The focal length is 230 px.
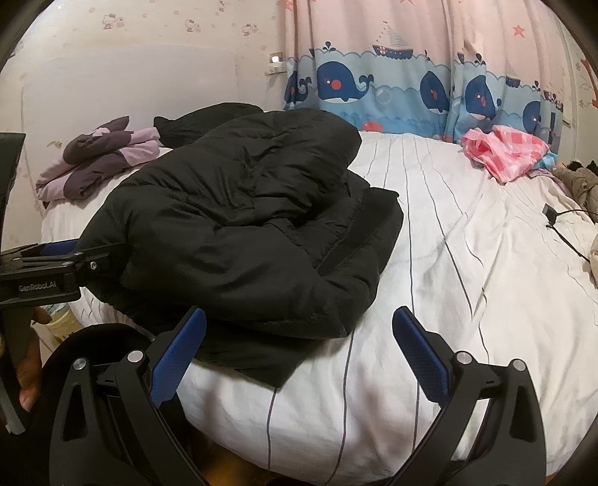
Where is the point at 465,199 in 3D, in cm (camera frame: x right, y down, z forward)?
(39.4, -9.9, 43.0)

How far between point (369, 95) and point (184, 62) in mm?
932

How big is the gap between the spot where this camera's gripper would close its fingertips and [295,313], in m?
0.02

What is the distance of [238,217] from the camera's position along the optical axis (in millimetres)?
162

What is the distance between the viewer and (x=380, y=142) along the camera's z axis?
0.81m

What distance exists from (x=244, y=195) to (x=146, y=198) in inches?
3.08

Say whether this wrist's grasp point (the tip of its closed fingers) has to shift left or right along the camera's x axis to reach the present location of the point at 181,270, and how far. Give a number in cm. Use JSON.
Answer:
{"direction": "left", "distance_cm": 7.5}

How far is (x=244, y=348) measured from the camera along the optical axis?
0.519 ft

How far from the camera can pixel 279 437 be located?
136 mm

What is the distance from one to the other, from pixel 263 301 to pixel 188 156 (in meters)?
0.14

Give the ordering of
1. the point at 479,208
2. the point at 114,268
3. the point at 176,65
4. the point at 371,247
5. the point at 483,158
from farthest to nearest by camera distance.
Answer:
the point at 176,65
the point at 483,158
the point at 479,208
the point at 371,247
the point at 114,268

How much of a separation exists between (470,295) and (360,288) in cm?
14.9

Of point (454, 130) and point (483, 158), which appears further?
point (454, 130)

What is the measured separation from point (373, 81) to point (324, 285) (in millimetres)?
1110

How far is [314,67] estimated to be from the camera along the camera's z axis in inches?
35.57

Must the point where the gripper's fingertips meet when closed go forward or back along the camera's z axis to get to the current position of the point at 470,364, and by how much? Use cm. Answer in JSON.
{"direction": "back", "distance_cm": 7.4}

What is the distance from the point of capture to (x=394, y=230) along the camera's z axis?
0.24 metres

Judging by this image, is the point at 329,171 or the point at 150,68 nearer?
the point at 329,171

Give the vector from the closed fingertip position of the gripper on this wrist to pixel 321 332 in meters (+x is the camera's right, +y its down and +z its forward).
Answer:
(0.016, 0.027, 0.024)

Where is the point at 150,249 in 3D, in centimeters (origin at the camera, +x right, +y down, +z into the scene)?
(-9.9, 0.5, 13.5)

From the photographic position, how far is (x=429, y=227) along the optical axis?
1.130 ft

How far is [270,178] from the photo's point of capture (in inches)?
7.42

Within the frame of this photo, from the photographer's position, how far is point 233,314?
0.463 feet

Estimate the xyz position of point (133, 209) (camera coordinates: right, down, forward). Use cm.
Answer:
(-11.9, -2.3, 13.8)

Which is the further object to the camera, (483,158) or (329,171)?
(483,158)

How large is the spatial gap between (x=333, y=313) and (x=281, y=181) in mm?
113

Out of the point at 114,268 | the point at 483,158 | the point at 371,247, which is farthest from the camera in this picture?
the point at 483,158
